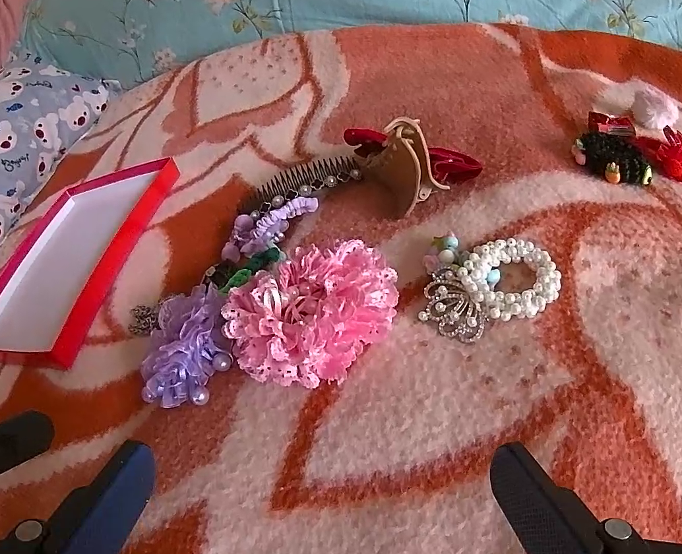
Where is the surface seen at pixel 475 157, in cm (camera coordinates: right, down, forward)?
(11.8, -10.7, 33.4)

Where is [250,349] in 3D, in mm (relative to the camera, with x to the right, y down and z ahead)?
(-46, 36, 199)

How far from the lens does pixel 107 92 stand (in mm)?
689

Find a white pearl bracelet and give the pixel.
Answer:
[514,280]

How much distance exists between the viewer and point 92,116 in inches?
26.32

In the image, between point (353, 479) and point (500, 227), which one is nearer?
point (353, 479)

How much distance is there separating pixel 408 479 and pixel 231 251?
0.250 m

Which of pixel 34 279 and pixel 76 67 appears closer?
pixel 34 279

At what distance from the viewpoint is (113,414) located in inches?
10.04

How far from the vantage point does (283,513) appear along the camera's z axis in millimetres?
159

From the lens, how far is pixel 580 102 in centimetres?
35.0

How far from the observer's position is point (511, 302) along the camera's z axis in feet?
0.675

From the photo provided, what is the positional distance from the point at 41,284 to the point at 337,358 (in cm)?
40.1

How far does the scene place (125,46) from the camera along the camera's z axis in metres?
0.613

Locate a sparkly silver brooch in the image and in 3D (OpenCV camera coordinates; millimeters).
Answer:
(452, 308), at (62, 17, 220)

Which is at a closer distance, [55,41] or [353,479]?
[353,479]

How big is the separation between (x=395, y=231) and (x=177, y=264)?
20.2 cm

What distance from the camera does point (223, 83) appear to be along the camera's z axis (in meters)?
0.576

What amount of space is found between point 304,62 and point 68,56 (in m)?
0.560
